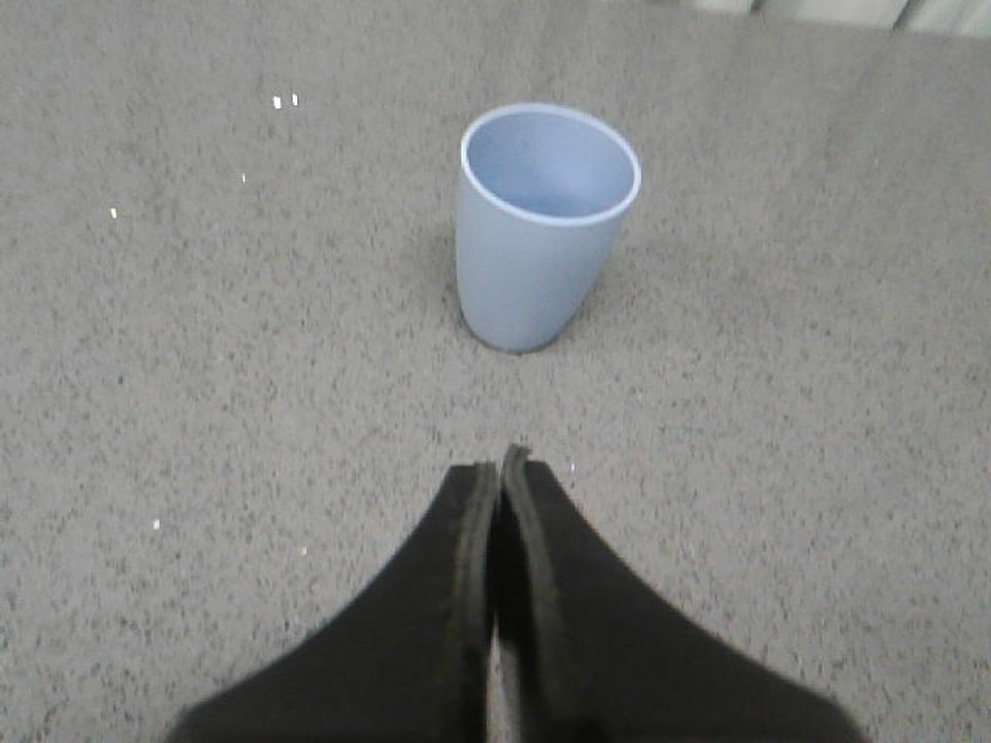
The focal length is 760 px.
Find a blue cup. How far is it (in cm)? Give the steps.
Position in the image: (548, 186)
Endpoints: (537, 348), (555, 106)
Size in pixels = sqrt((555 - 537)**2 + (348 - 106)**2) = 243 px
Actual size ~ 11.8 cm
Distance from the camera = focal length * actual size / size in pixels = 760 * 11.8 / 243 = 36.9 cm
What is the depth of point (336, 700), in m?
0.061
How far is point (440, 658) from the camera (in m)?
0.067
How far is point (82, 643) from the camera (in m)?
0.278
